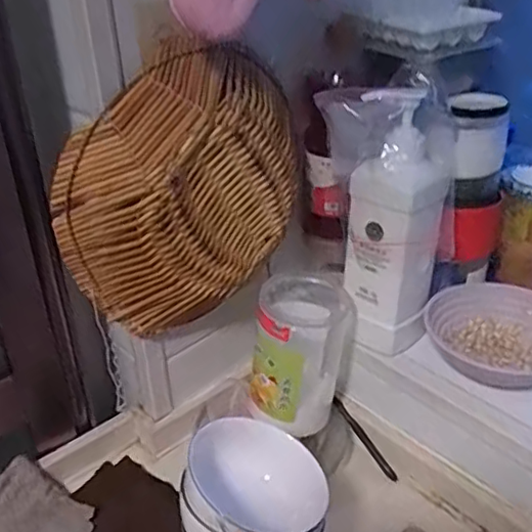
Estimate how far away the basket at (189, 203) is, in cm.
64.2
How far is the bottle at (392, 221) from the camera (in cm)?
67.3
